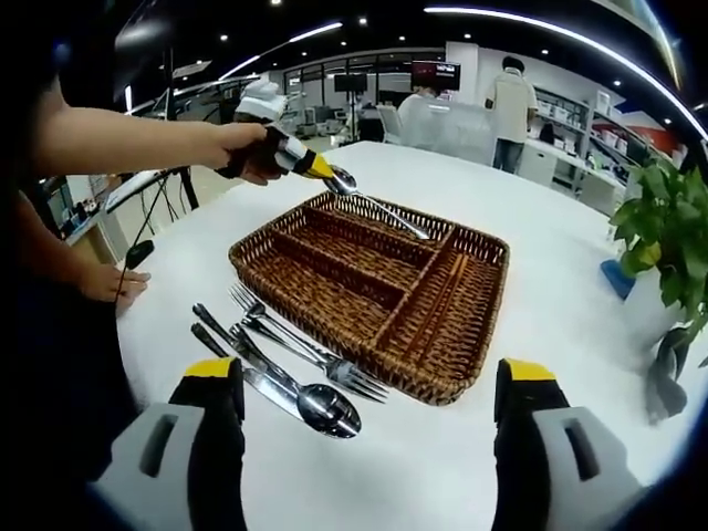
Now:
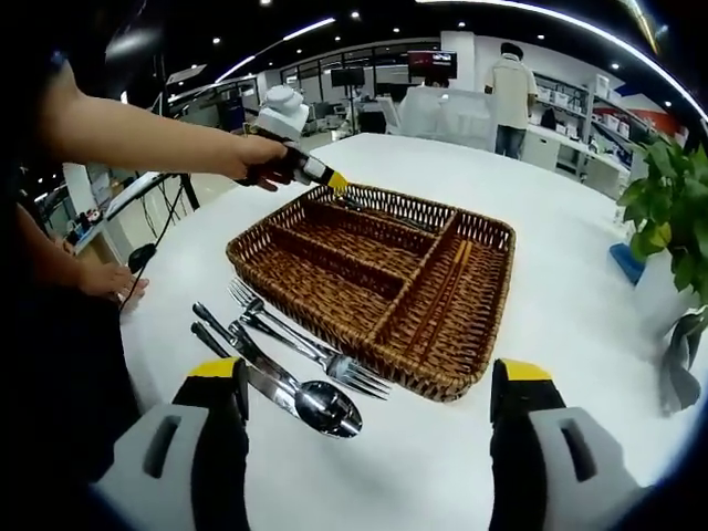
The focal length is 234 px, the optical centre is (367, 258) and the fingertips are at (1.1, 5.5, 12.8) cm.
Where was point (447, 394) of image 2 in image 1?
[442, 398]
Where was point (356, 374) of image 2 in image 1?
[356, 378]
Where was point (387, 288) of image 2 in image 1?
[387, 298]
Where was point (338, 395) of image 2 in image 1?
[337, 397]
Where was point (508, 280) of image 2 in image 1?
[501, 293]
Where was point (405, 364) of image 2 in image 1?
[404, 369]
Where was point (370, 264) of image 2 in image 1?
[371, 274]
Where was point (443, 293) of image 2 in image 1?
[438, 304]
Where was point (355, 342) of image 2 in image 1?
[357, 348]
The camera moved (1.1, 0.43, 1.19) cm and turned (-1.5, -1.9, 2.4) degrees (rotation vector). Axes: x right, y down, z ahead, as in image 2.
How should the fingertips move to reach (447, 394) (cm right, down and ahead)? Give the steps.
Same point in image 1: (442, 398)
Lens distortion: too large to triangulate
Depth by eye ≈ 16.2 cm
Right of the camera ≈ 6.6 cm
Down from the camera ≈ 11.3 cm
From the fingertips = (right, down, depth) - fingertips = (6.6, 11.3, 16.2) - (1.1, 5.5, 12.8) = (5.5, 5.8, 3.4) cm
Between the fingers? no
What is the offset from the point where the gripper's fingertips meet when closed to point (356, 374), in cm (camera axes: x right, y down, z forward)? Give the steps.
Same point in image 1: (356, 378)
Lens distortion: small
With the camera's turn undone = (356, 378) rotated by (1.5, 1.9, -2.4) degrees = (369, 370)
Disparity in x = 369 - 356 = 13 px
Pixels from centre = 369 - 367 = 2 px
Depth = (focal length * move right - pixels from centre * move ahead) / disparity = (234 * 1.1 - 2 * 1.19) / 13 = (257.4 - 2.38) / 13 = 255.02 / 13 = 19.6 cm
Right of the camera ≈ -1.0 cm
Down from the camera ≈ 10.7 cm
From the fingertips = (right, down, depth) - fingertips = (-1.0, 10.7, 19.6) - (1.1, 5.5, 12.8) = (-2.1, 5.2, 6.8) cm
Between the fingers? no
